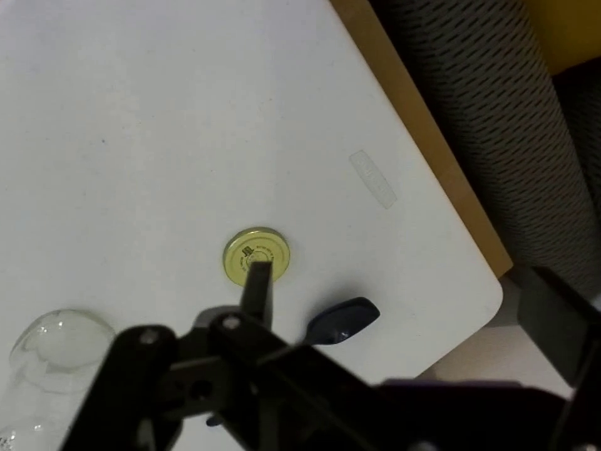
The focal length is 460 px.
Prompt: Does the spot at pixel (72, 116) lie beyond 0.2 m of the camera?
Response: Yes

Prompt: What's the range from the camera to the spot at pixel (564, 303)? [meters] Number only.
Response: 0.13

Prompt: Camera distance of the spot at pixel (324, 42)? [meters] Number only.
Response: 0.39

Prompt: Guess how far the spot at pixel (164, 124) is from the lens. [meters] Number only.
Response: 0.38

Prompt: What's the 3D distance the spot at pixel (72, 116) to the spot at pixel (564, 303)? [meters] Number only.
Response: 0.36

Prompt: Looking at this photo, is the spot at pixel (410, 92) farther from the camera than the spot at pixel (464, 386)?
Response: Yes

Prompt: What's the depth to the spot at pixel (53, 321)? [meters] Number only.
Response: 0.42

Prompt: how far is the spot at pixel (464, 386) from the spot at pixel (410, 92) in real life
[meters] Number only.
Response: 0.42

